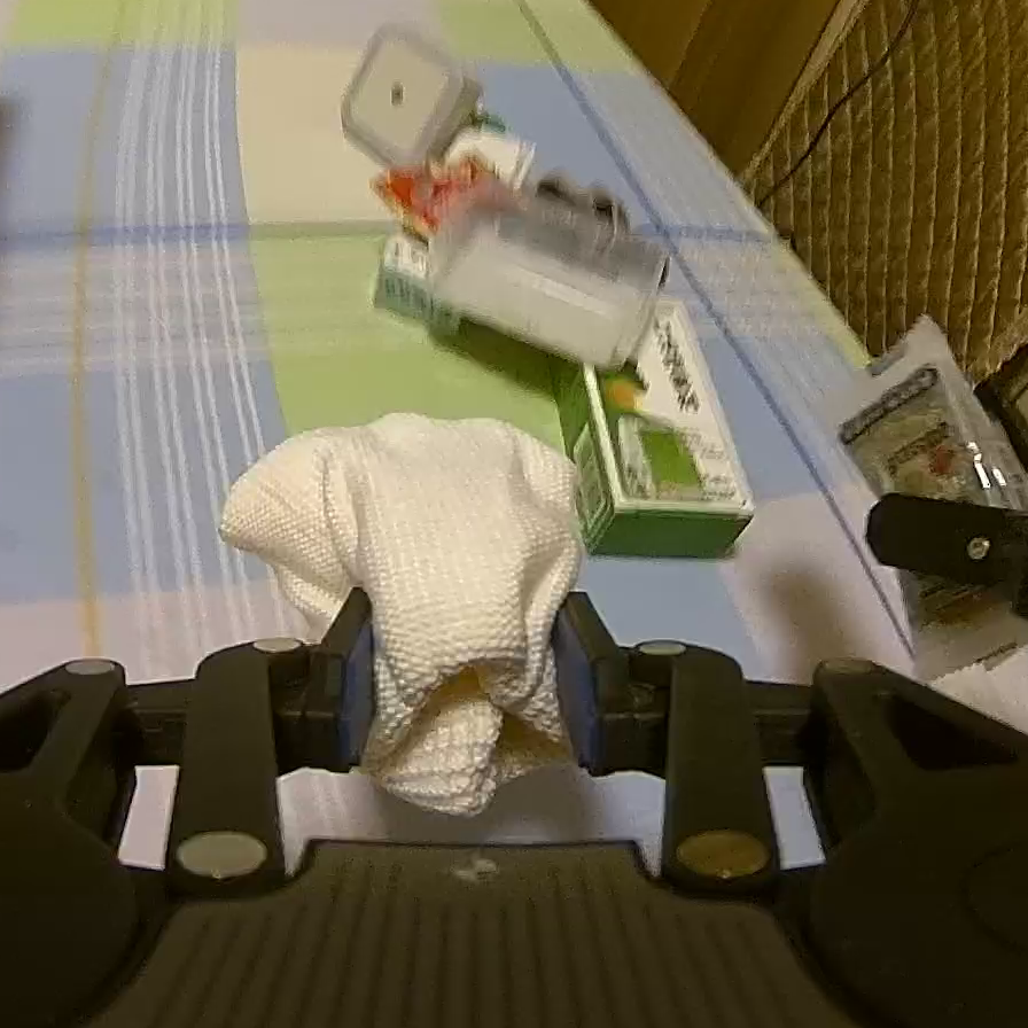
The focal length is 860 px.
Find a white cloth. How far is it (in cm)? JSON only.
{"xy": [453, 521], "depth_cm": 14.5}
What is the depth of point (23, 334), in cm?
30.8
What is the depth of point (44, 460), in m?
0.275
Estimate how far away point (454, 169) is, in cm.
37.7
